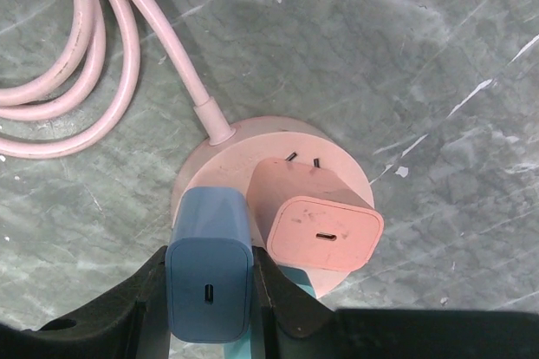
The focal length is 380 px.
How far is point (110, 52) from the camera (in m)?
0.165
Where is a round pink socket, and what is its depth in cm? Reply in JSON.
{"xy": [228, 166], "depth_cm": 16.4}
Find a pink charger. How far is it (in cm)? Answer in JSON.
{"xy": [318, 221], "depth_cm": 13.7}
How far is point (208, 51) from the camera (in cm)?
17.1
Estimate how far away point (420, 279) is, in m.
0.250
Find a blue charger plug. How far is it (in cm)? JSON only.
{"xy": [209, 281], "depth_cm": 12.0}
